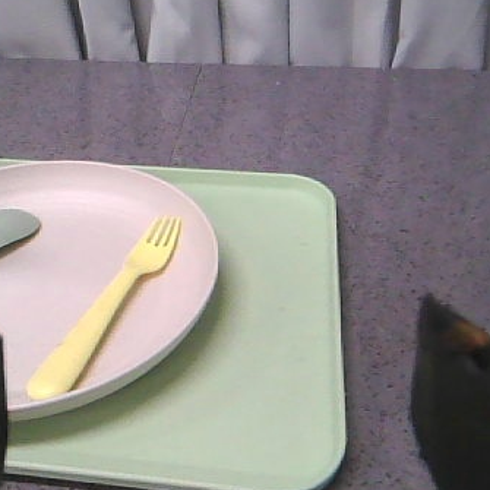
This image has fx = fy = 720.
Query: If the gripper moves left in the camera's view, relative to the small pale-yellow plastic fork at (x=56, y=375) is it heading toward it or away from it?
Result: toward it
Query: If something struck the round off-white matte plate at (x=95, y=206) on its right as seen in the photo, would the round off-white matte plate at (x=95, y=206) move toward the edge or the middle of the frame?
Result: the edge
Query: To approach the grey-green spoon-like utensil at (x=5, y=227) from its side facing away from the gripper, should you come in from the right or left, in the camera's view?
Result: left
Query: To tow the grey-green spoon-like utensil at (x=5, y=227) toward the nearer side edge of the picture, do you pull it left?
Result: yes
